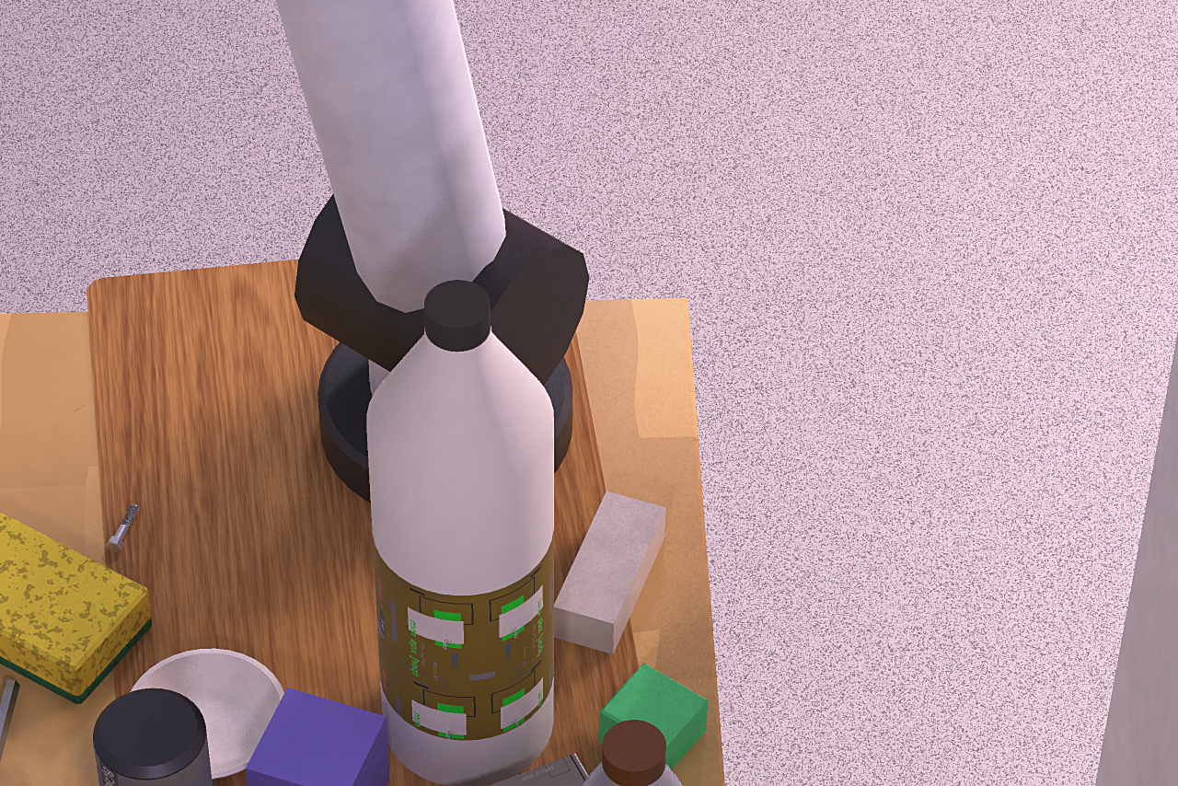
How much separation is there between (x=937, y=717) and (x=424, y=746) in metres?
1.004

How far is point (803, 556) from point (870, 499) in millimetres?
80

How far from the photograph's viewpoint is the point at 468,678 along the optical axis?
1844mm

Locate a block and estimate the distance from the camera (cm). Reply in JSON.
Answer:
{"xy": [659, 710], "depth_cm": 190.9}

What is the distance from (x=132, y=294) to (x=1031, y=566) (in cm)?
101.6

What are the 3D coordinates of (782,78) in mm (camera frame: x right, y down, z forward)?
(170, -275, 3300)

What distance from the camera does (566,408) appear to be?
2.039m

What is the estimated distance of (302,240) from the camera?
3.164 m

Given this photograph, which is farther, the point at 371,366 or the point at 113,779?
the point at 371,366

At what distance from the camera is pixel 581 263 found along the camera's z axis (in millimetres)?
1976

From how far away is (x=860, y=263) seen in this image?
10.337ft

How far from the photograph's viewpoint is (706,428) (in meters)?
3.027

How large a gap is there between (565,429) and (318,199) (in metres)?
1.192

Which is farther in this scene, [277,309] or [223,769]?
[277,309]

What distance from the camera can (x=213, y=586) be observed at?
1.997 meters

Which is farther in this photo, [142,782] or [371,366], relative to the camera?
[371,366]

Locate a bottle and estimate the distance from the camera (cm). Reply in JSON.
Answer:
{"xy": [463, 549], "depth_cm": 177.0}

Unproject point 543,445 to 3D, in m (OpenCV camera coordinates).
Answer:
(-0.021, 0.024, 1.754)

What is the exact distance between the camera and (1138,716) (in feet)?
7.725
